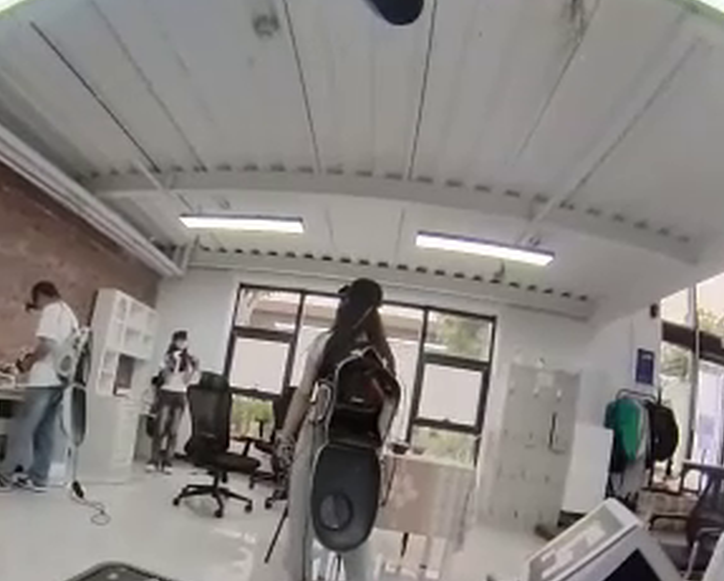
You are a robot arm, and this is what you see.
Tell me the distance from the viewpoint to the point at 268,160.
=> The depth of the point at 268,160 is 2888 millimeters.
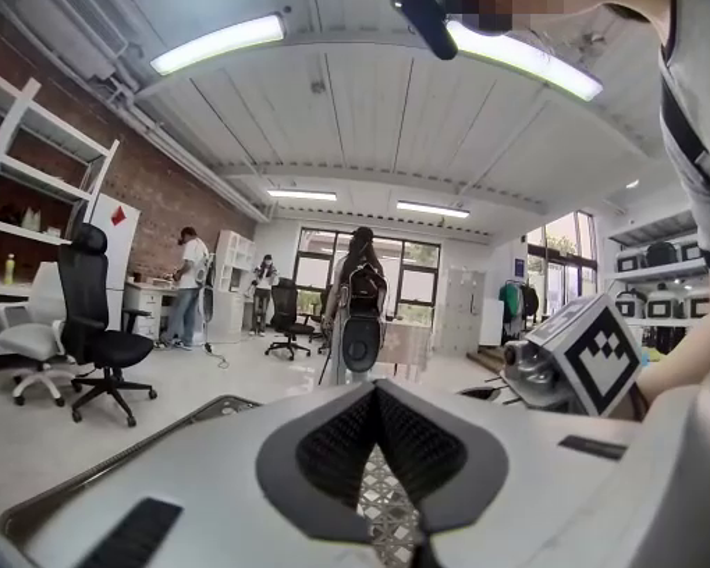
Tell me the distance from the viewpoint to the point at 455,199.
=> The depth of the point at 455,199 is 2946 millimeters.
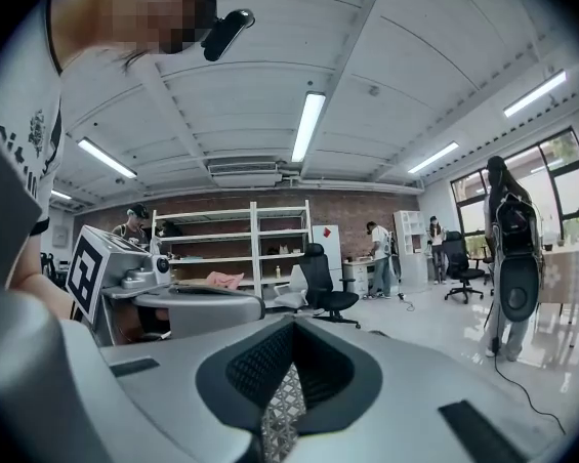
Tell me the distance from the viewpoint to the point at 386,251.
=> The depth of the point at 386,251 is 2378 millimeters.
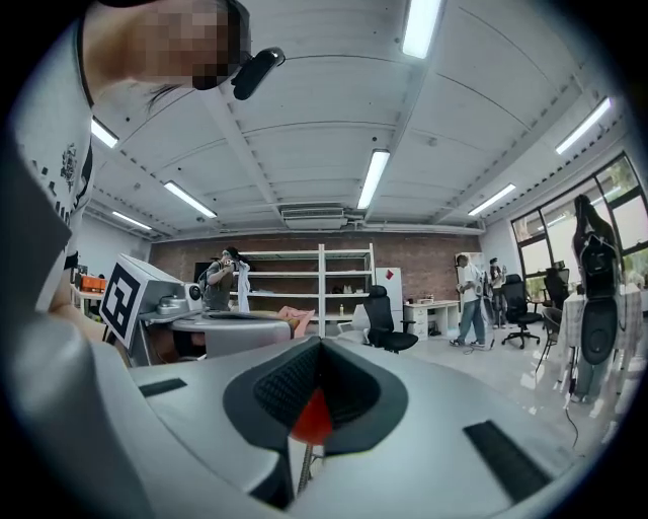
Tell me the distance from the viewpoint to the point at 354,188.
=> The depth of the point at 354,188 is 2358 millimeters.
